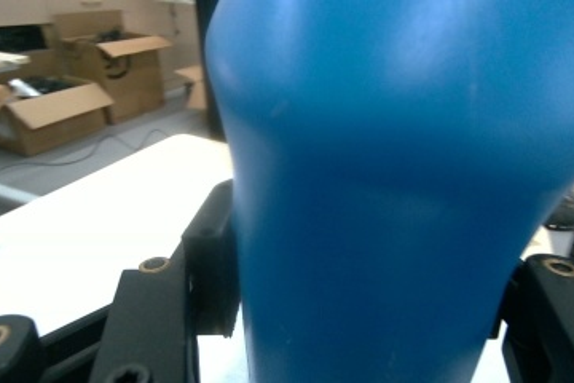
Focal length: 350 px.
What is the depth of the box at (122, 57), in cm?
234.5
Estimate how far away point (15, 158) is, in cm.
187.1
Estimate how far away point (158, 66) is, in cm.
255.6
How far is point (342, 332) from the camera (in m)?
0.06
